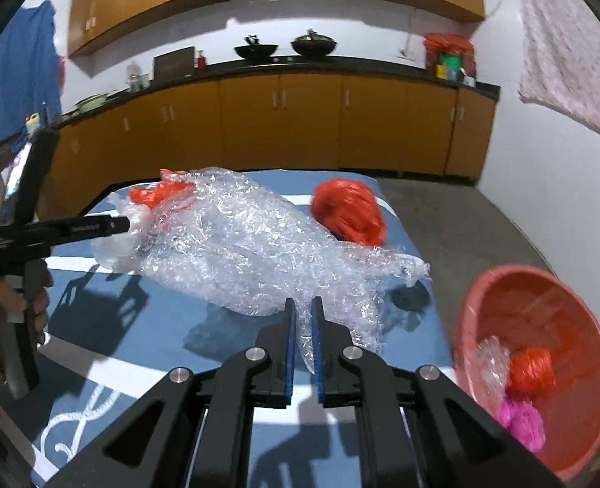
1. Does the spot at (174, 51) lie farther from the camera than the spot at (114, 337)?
Yes
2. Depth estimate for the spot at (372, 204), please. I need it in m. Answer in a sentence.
That's 0.24 meters.
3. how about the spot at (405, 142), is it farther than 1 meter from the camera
Yes
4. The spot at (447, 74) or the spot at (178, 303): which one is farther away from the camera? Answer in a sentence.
The farther one is the spot at (447, 74).
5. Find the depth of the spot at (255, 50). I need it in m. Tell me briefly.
Maybe 1.24 meters.
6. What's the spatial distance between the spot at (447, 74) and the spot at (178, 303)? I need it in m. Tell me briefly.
Roughly 2.12 meters.
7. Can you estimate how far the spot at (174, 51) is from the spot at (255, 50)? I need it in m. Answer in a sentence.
I'd say 0.85 meters.
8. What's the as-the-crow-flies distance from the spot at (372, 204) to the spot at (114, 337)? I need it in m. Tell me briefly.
Around 0.29 meters, point to point.
